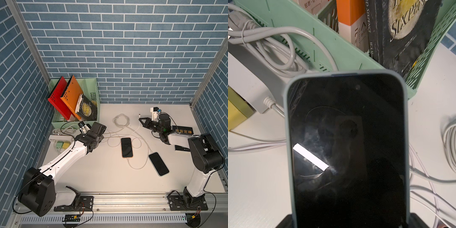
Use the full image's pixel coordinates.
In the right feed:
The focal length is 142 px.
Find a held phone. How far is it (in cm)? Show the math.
Location: (347, 153)
Opposite edges: (289, 168), (408, 160)
Span in the image = √((408 - 289)² + (168 - 160)²) = 119 px
Actual span ≈ 6.7 cm
Depth = focal length × actual span / span in the image = 142 × 6.7 / 119 = 8.0 cm
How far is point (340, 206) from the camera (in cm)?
8.0
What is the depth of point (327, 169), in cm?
8.0
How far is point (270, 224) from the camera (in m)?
0.194
